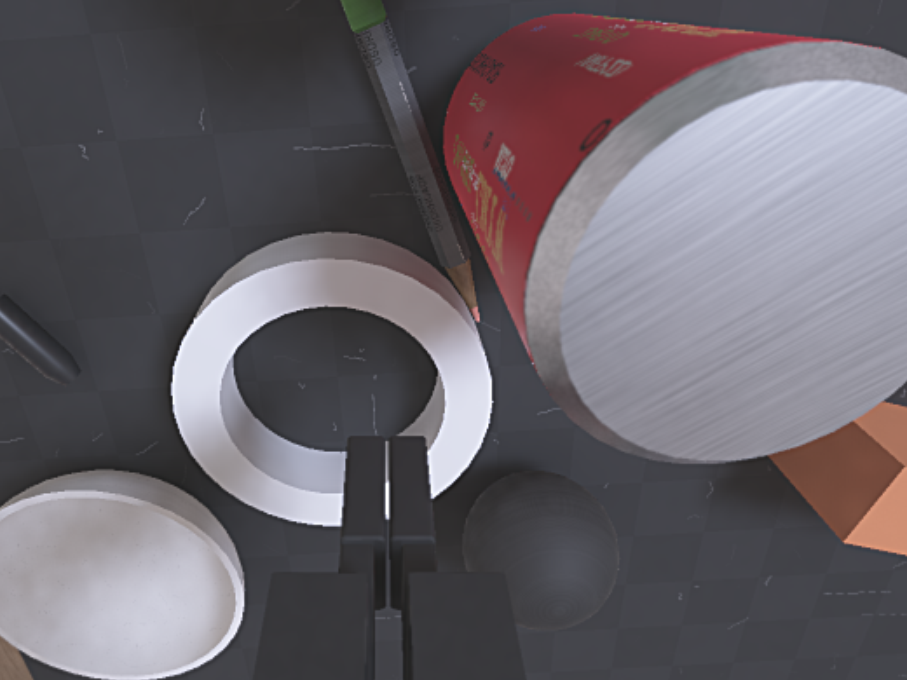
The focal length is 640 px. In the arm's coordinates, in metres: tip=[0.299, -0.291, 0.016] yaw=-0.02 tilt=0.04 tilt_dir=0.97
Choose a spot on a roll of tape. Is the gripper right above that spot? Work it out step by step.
Roll of tape: pixel (307, 283)
Where the gripper would land: (380, 313)
Gap right in the picture ≈ -0.022 m
Gap up in the picture ≈ 0.023 m
Picture right, in the arm's axes = (cos(yaw), sin(yaw)) = (cos(-0.02), sin(-0.02)) = (1.000, -0.020)
Picture up, in the arm's axes = (-sin(yaw), cos(yaw)) = (0.020, 1.000)
Move = gap right × picture right + gap up × picture up = -0.022 × (1.000, -0.020) + 0.023 × (0.020, 1.000) = (-0.022, 0.023) m
Goal = tip + move = (0.299, -0.291) + (-0.022, 0.023) = (0.277, -0.268) m
Distance to move = √((-0.022)² + 0.023²) = 0.032 m
Lined up (within 0.02 m)? 0.032 ≥ 0.02, so no
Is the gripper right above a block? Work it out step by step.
Block: pixel (871, 480)
Where the gripper would land: (380, 313)
Gap right in the picture ≈ 0.160 m
Gap up in the picture ≈ -0.045 m
Picture right, in the arm's axes = (cos(yaw), sin(yaw)) = (cos(-0.02), sin(-0.02)) = (1.000, -0.020)
Picture up, in the arm's axes = (-sin(yaw), cos(yaw)) = (0.020, 1.000)
Move = gap right × picture right + gap up × picture up = 0.160 × (1.000, -0.020) + (-0.045) × (0.020, 1.000) = (0.159, -0.048) m
Goal = tip + move = (0.299, -0.291) + (0.159, -0.048) = (0.458, -0.339) m
Distance to move = √(0.159² + (-0.048)²) = 0.166 m
Lined up (within 0.02 m)? 0.166 ≥ 0.02, so no
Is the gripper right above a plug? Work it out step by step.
Plug: pixel (23, 333)
Where the gripper would land: (380, 313)
Gap right in the picture ≈ -0.121 m
Gap up in the picture ≈ 0.000 m
Picture right, in the arm's axes = (cos(yaw), sin(yaw)) = (cos(-0.02), sin(-0.02)) = (1.000, -0.020)
Picture up, in the arm's axes = (-sin(yaw), cos(yaw)) = (0.020, 1.000)
Move = gap right × picture right + gap up × picture up = -0.121 × (1.000, -0.020) + 0.000 × (0.020, 1.000) = (-0.121, 0.002) m
Goal = tip + move = (0.299, -0.291) + (-0.121, 0.002) = (0.178, -0.289) m
Distance to move = √((-0.121)² + 0.002²) = 0.121 m
Lined up (within 0.02 m)? 0.121 ≥ 0.02, so no
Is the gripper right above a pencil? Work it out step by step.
Pencil: pixel (409, 133)
Where the gripper would land: (380, 313)
Gap right in the picture ≈ 0.009 m
Gap up in the picture ≈ 0.063 m
Picture right, in the arm's axes = (cos(yaw), sin(yaw)) = (cos(-0.02), sin(-0.02)) = (1.000, -0.020)
Picture up, in the arm's axes = (-sin(yaw), cos(yaw)) = (0.020, 1.000)
Move = gap right × picture right + gap up × picture up = 0.009 × (1.000, -0.020) + 0.063 × (0.020, 1.000) = (0.010, 0.063) m
Goal = tip + move = (0.299, -0.291) + (0.010, 0.063) = (0.309, -0.228) m
Distance to move = √(0.010² + 0.063²) = 0.064 m
Lined up (within 0.02 m)? 0.064 ≥ 0.02, so no
